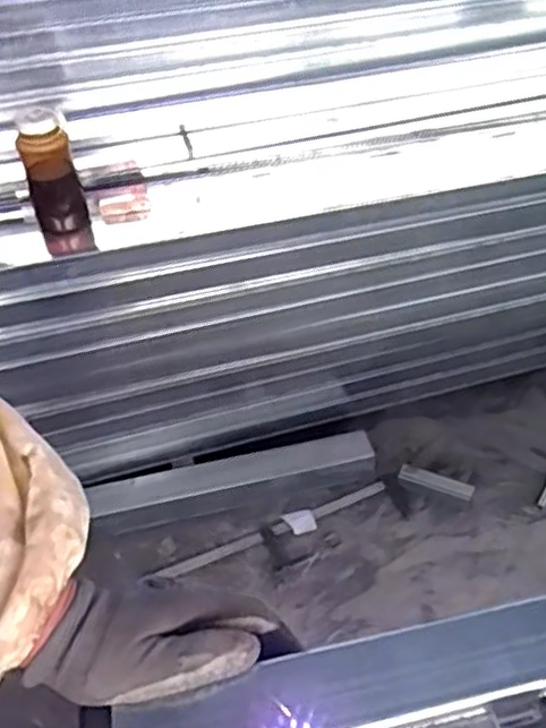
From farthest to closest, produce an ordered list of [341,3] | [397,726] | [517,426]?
[517,426] > [341,3] > [397,726]

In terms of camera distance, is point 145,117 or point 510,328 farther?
point 510,328

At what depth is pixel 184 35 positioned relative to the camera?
1514mm

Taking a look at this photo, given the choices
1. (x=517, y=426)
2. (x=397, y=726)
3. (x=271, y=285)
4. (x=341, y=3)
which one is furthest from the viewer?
(x=517, y=426)

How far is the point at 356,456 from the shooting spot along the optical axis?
1.655 metres

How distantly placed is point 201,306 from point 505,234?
65.4 cm

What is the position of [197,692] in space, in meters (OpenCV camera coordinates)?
(-0.042, 0.185, 0.413)

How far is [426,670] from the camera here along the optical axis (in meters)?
0.412

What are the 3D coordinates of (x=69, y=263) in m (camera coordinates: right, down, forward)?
(-0.361, -0.180, 1.324)

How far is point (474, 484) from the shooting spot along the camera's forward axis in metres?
1.651

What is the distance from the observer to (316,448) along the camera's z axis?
5.506 feet

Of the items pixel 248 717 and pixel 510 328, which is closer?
pixel 248 717

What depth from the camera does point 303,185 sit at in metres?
1.560

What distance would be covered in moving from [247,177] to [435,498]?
81.4 centimetres

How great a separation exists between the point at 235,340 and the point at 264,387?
0.159 metres

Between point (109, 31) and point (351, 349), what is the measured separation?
2.712 feet

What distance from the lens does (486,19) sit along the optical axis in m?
1.707

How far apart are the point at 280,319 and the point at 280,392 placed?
19.8 centimetres

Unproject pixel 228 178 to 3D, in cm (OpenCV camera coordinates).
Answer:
(-9.0, -38.1, 150.2)

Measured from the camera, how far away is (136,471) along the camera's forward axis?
1650 millimetres

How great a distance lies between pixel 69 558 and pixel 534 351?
159.4cm

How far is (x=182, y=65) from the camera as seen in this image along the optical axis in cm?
155.0

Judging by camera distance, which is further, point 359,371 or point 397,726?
point 359,371
